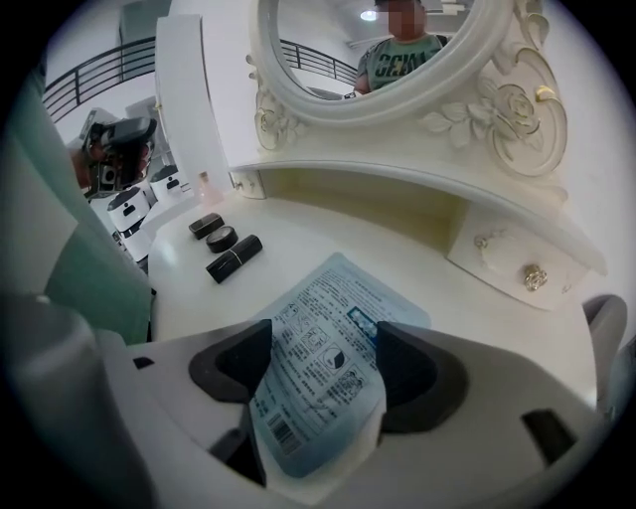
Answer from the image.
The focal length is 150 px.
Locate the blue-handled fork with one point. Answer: This image doesn't seem to have a blue-handled fork in it.
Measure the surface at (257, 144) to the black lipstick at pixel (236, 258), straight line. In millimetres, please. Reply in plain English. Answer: The distance separating the surface at (257, 144) and the black lipstick at pixel (236, 258) is roughly 460 mm.
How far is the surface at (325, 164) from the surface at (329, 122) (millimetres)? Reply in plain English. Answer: In the real scene, the surface at (325, 164) and the surface at (329, 122) are separated by 138 mm, point to point.
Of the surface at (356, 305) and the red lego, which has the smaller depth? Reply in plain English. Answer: This photo doesn't show any red lego.
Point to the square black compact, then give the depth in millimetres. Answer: (207, 226), 252 mm
